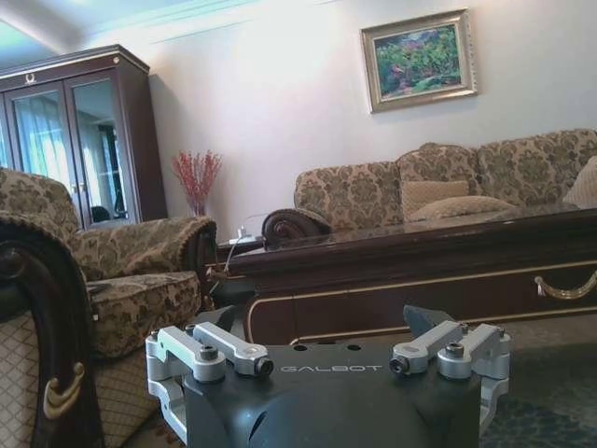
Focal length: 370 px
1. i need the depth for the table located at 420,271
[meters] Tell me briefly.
Seen from the camera, the table located at 420,271 lies at a depth of 0.764 m.
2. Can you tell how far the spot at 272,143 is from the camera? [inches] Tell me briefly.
Along the camera's viewing axis, the spot at 272,143 is 117.5 in out.
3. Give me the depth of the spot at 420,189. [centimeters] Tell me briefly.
The spot at 420,189 lies at roughly 246.2 cm from the camera.
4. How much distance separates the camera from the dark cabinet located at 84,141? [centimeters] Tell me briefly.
The distance between the lens and the dark cabinet located at 84,141 is 280.6 cm.
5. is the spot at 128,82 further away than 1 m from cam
Yes.
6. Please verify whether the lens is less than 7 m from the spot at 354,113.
Yes.
